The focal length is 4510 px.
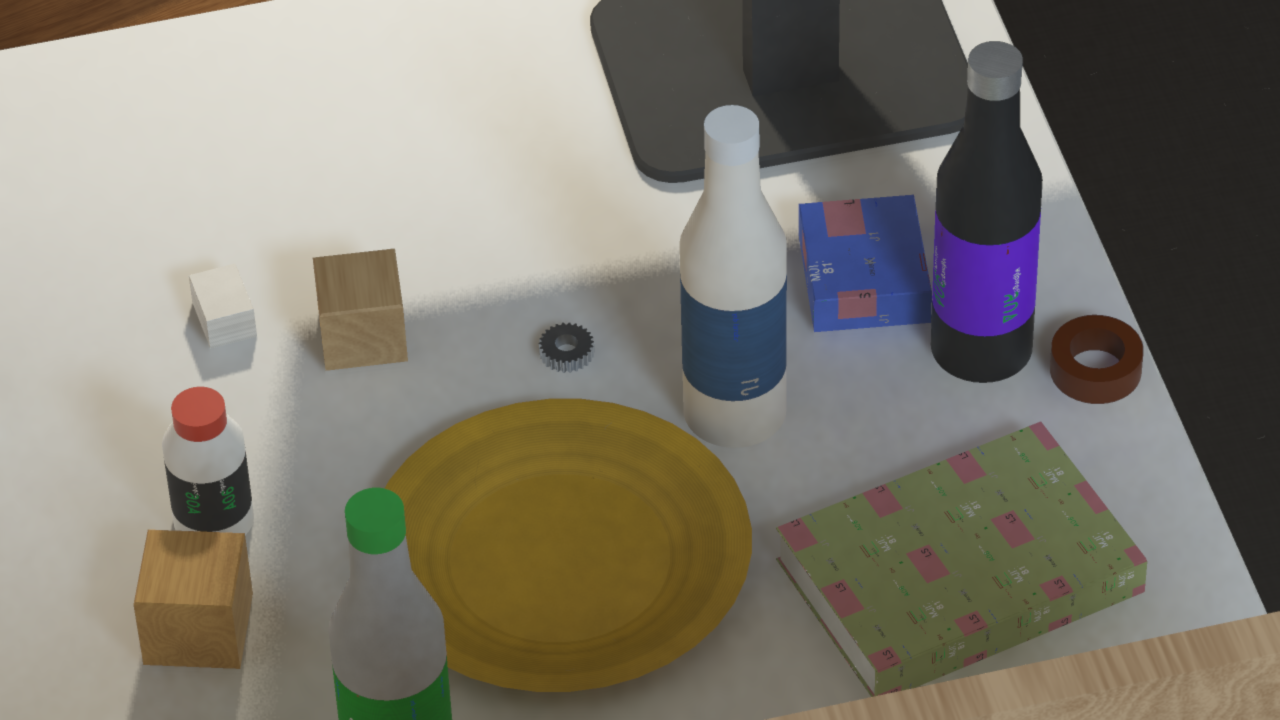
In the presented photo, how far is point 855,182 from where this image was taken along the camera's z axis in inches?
108.15

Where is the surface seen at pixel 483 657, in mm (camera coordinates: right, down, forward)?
(-86, 164, 2484)

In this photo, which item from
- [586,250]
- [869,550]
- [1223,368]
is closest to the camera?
[869,550]

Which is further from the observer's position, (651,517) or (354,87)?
(354,87)

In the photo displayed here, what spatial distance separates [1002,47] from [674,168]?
0.317 meters

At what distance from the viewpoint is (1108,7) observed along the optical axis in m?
4.048

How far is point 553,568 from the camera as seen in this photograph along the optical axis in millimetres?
2538

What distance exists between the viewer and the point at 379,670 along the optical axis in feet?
7.603

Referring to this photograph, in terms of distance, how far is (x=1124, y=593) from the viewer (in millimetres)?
2513

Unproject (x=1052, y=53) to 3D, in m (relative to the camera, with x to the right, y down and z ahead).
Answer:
(0.367, -0.273, 4.009)

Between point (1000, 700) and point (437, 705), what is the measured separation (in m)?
0.634

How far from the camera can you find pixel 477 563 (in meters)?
2.542

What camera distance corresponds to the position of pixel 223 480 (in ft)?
8.270

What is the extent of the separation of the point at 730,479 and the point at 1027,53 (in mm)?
1516

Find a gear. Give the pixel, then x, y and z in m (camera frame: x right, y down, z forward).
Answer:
(565, 338), at (-0.044, -0.013, 2.657)

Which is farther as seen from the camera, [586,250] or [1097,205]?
[1097,205]

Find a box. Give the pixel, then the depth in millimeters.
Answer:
[864,263], 2662 millimeters

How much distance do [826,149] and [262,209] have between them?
13.62 inches

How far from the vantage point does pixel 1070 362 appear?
8.582 ft
